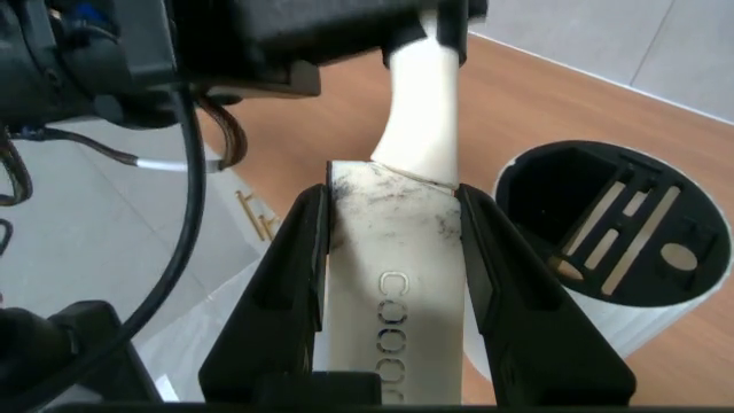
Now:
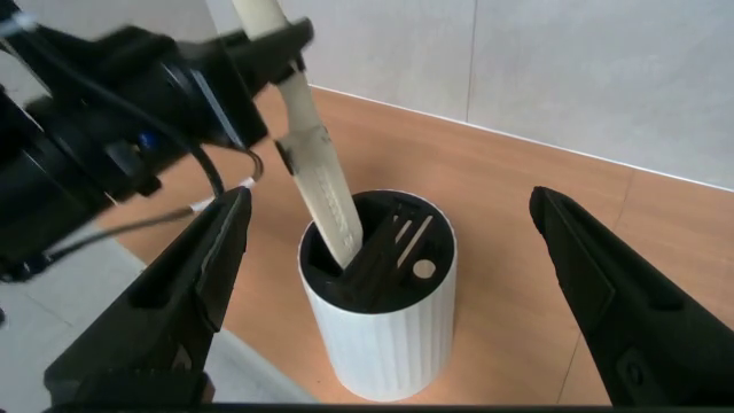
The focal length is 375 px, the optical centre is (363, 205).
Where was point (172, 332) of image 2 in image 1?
on the gripper
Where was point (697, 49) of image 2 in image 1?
out of view
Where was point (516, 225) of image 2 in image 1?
hidden
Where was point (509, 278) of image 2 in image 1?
hidden
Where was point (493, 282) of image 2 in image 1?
hidden
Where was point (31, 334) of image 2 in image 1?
[123, 233]
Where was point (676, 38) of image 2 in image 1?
out of view
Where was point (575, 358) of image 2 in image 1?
out of view
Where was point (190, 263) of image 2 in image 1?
on the gripper
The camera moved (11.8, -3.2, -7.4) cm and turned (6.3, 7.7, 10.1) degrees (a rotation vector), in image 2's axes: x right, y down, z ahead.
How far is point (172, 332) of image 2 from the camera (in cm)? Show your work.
In image 1: it moves with the camera, so can't triangulate
Depth by eye ~ 7.2 cm
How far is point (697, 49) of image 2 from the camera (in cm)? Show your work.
In image 1: out of view, so can't triangulate
Depth by eye ~ 49.2 cm
